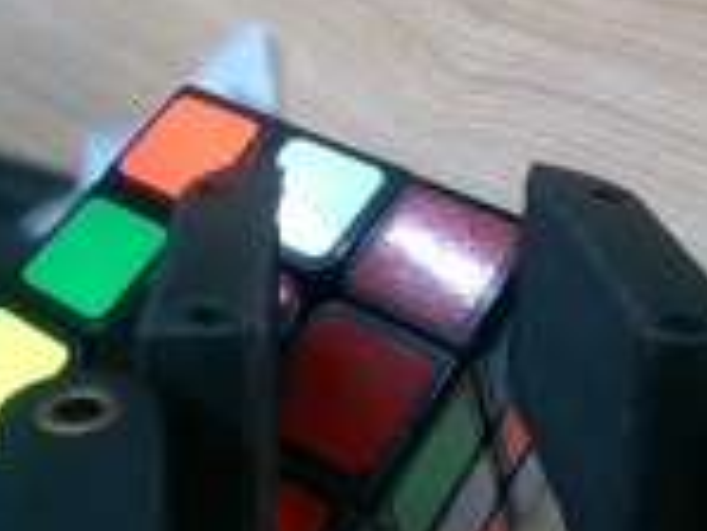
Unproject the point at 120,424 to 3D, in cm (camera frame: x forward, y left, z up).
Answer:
(6.7, 1.5, -1.0)

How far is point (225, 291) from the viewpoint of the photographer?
0.075 metres

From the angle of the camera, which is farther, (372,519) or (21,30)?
(21,30)

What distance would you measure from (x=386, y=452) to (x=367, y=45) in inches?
5.53

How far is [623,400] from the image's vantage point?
76mm

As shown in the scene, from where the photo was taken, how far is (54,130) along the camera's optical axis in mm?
221

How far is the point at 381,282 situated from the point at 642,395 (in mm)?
30

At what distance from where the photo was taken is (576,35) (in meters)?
0.205

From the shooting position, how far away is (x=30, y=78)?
0.763 ft

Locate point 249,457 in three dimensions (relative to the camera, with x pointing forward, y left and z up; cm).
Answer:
(7.4, 0.7, -1.4)

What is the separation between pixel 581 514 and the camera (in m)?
0.086

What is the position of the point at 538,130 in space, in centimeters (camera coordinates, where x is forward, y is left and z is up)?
(19.3, -3.4, 2.5)

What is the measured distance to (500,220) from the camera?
100 millimetres

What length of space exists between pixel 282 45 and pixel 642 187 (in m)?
0.084

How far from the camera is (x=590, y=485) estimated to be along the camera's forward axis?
84mm

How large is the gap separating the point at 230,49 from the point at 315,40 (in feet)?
0.063

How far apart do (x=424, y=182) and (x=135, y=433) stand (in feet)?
0.151

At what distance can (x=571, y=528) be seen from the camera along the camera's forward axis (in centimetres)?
8.8

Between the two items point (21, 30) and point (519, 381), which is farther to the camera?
point (21, 30)

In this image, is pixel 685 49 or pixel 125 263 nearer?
pixel 125 263

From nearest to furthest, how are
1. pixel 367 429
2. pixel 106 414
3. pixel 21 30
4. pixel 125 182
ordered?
1. pixel 106 414
2. pixel 367 429
3. pixel 125 182
4. pixel 21 30

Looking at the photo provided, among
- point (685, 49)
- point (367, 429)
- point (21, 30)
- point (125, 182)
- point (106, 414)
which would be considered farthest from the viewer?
point (21, 30)
